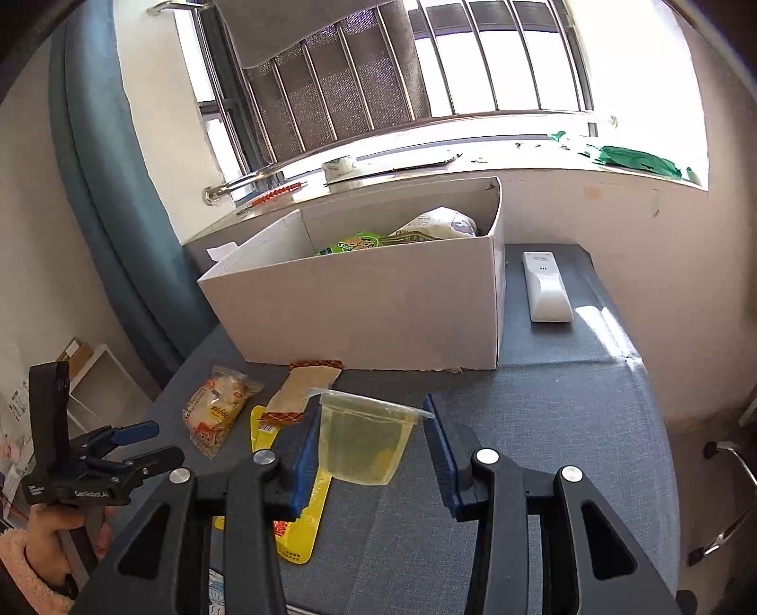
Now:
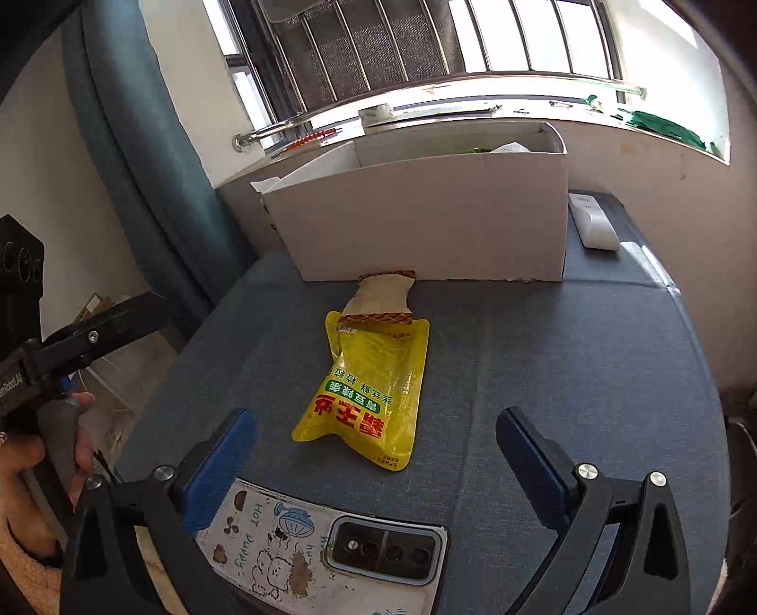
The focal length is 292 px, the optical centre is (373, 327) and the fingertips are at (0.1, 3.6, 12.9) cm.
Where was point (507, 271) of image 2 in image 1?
[436, 360]
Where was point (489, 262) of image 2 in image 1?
[417, 351]
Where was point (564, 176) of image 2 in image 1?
[491, 260]
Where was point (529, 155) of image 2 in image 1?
[453, 242]
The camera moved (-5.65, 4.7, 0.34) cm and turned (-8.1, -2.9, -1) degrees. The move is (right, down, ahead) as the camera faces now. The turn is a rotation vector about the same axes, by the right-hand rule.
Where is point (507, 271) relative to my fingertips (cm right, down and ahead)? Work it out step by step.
Same point in image 1: (436, 360)
Lens distortion: too large to triangulate
Depth by eye ≈ 23.9 cm
Right of the camera ≈ 12.1 cm
Down from the camera ≈ -5.0 cm
From the fingertips = (right, down, depth) − fingertips = (12.1, -5.0, 23.9) − (0.1, 3.6, 12.9) = (12.0, -8.6, 11.0) cm
Between the fingers? no
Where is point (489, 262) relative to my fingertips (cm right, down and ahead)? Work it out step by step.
Same point in image 1: (417, 351)
Lens distortion: too large to triangulate
Depth by eye ≈ 24.0 cm
Right of the camera ≈ 10.4 cm
Down from the camera ≈ -5.7 cm
From the fingertips = (right, down, depth) − fingertips = (10.4, -5.7, 24.0) − (0.1, 3.6, 12.9) = (10.3, -9.3, 11.1) cm
Between the fingers? no
